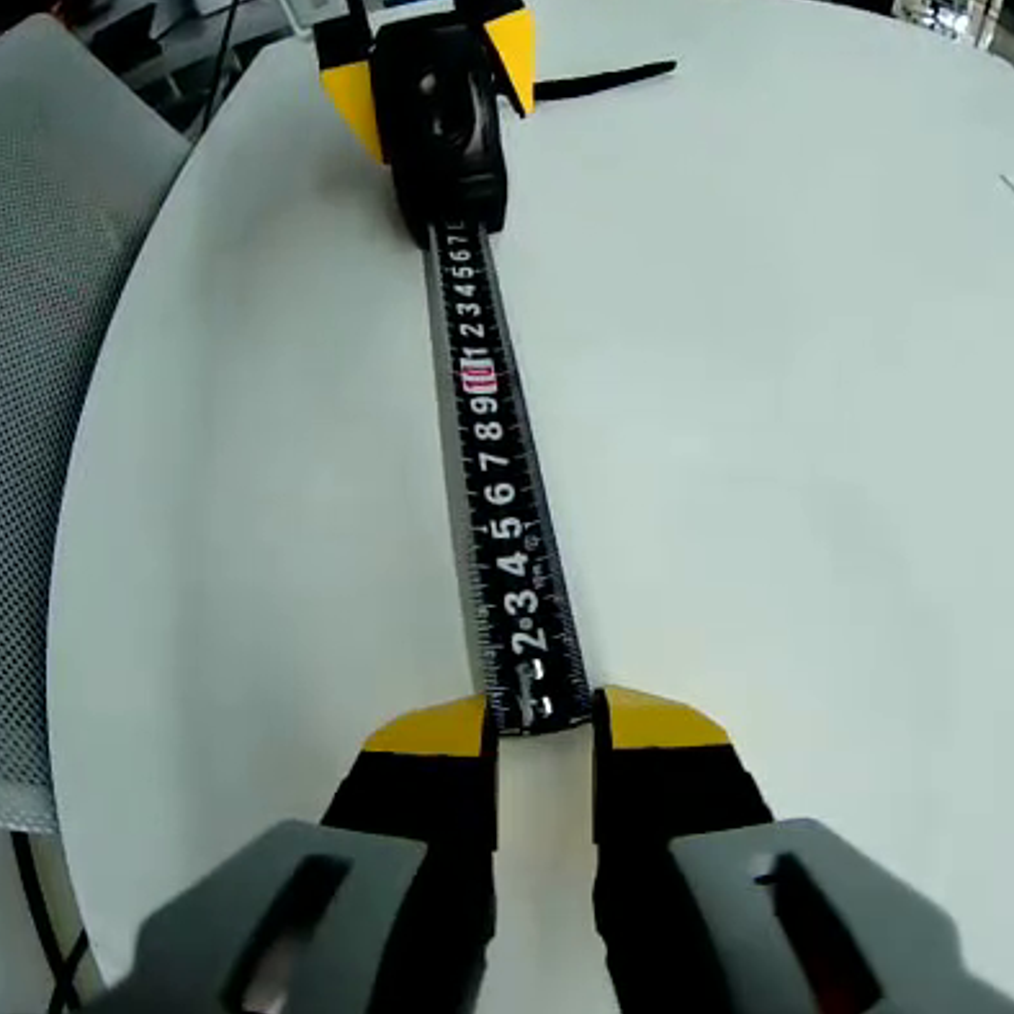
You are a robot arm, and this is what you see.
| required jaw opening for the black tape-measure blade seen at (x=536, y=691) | 1.0 inches |
